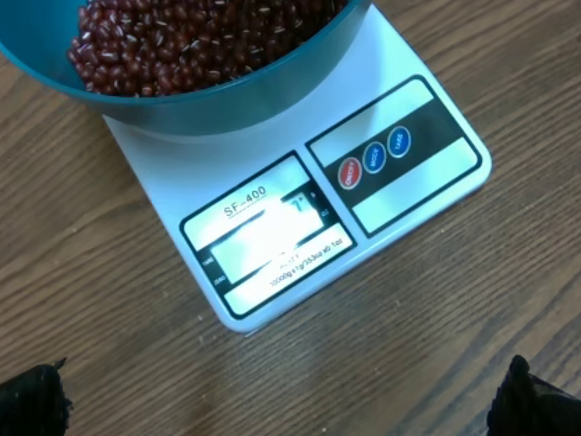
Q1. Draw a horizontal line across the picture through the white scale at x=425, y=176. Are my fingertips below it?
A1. Yes

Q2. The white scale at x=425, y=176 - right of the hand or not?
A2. Yes

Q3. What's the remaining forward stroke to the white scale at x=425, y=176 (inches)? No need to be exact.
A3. 5 inches

